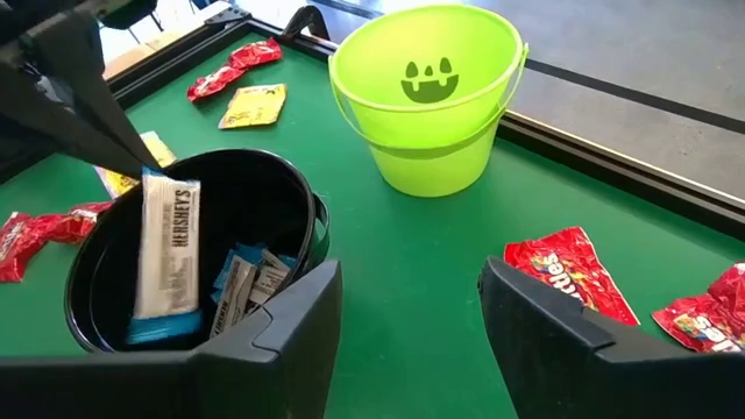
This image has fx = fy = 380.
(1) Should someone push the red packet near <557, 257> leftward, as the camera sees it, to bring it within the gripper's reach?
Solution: yes
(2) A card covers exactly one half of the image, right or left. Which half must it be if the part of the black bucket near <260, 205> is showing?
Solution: right
